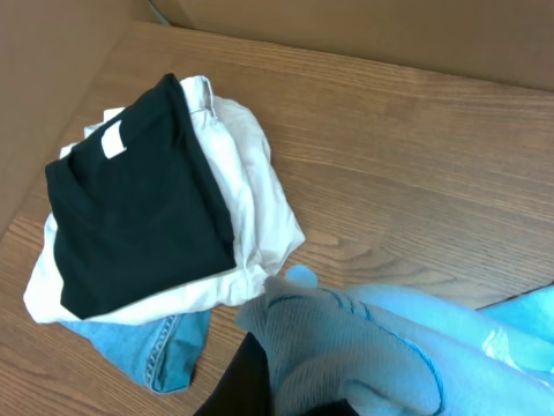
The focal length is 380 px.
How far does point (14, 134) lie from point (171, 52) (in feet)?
0.856

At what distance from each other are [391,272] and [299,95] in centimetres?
27.0

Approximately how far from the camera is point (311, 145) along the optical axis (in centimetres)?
49.4

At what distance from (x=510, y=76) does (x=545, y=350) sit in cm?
31.4

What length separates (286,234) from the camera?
43.0 cm

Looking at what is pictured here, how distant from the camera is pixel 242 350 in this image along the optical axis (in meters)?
0.076

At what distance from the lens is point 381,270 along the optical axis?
421mm

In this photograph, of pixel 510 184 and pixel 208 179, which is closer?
pixel 208 179

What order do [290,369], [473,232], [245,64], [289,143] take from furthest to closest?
[245,64]
[289,143]
[473,232]
[290,369]

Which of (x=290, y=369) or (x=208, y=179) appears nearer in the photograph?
(x=290, y=369)

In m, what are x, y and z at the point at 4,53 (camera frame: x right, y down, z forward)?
(-0.355, -0.201, 0.487)

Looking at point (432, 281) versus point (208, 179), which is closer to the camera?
point (208, 179)

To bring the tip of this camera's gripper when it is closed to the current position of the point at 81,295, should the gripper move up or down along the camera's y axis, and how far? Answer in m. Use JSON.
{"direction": "down", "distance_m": 0.054}

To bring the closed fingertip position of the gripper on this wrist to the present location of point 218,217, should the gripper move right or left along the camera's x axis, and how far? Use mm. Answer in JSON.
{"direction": "left", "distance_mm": 57}

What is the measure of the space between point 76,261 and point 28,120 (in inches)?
11.38

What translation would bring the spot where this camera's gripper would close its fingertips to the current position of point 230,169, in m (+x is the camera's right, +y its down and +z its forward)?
(-0.050, -0.075, 0.306)

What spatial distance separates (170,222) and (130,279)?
2.69 inches

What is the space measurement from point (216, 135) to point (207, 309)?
0.202 meters

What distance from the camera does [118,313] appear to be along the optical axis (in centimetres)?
40.2

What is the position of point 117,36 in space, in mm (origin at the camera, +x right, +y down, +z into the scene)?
(-272, -292, 638)

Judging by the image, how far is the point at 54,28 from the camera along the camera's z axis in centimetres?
53.6

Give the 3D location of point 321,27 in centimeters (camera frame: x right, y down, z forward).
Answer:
(6.0, -24.5, 50.8)

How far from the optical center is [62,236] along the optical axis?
39.4 cm

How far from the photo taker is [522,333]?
1.130ft

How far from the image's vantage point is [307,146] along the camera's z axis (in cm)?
49.5

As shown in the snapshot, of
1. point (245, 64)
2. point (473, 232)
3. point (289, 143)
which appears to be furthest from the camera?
point (245, 64)

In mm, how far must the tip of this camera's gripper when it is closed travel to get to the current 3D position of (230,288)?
320
